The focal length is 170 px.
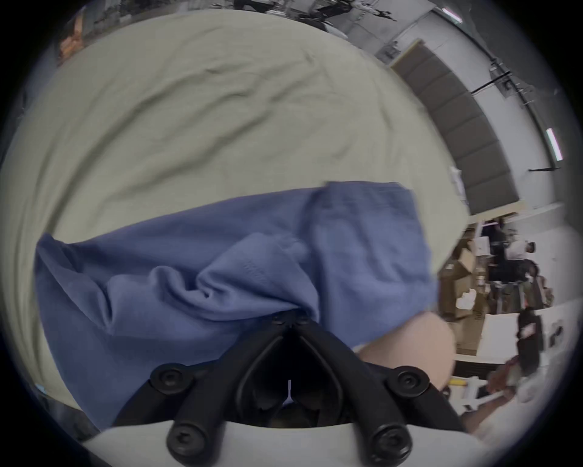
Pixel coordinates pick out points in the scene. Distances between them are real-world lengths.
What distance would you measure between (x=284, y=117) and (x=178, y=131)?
0.12m

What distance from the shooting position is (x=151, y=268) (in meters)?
0.10

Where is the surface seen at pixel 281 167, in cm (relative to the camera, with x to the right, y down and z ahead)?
(-1.0, -6.2, 15.4)

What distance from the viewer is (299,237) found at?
14.3 cm

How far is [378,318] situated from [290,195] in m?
0.14

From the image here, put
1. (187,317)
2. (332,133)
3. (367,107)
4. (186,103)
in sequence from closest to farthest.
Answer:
(187,317)
(186,103)
(332,133)
(367,107)

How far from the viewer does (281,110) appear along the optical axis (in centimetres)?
16.9

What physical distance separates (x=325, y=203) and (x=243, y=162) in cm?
8.4

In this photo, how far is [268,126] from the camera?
0.16 metres

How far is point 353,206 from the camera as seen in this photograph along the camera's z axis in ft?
0.54

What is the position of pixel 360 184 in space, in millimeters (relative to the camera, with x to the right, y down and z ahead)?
(82, -59, 188)

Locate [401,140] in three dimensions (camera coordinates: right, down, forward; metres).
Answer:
(0.239, -0.203, 0.289)

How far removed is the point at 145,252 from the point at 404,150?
42.8cm

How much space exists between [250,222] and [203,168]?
0.06 m

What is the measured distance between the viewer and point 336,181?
0.18 metres

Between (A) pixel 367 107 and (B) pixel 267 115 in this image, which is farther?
(A) pixel 367 107

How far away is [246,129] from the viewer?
0.15 metres

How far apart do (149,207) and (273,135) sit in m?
0.13

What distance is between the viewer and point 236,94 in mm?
150

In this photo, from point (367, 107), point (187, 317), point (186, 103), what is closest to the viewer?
point (187, 317)

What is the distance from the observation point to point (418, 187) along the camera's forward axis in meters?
0.27

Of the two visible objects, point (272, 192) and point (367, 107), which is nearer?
point (272, 192)

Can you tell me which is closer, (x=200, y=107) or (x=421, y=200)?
(x=200, y=107)
